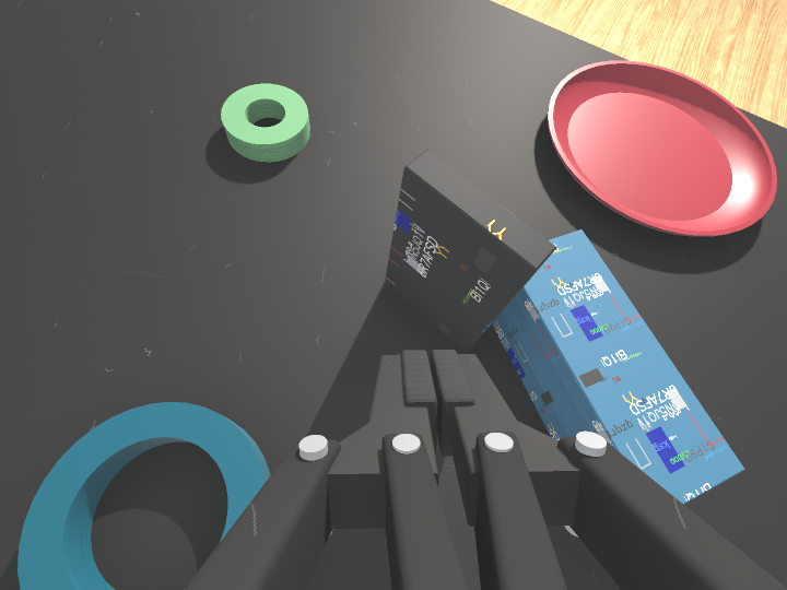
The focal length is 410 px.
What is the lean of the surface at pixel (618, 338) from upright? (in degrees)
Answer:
about 90 deg
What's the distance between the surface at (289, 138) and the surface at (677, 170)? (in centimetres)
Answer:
about 34.3 cm
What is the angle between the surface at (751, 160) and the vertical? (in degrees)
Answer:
about 55 deg
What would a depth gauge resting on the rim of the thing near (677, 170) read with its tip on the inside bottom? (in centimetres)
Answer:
about 1.6 cm
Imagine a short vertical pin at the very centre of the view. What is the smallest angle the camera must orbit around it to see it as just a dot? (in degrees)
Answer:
about 26 deg
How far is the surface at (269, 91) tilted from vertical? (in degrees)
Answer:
about 90 deg
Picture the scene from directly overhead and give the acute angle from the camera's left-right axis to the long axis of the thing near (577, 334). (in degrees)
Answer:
about 68 deg
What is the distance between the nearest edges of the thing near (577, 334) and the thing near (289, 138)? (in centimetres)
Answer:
about 18.9 cm
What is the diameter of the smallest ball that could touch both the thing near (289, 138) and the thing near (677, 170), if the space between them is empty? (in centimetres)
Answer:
about 20.6 cm
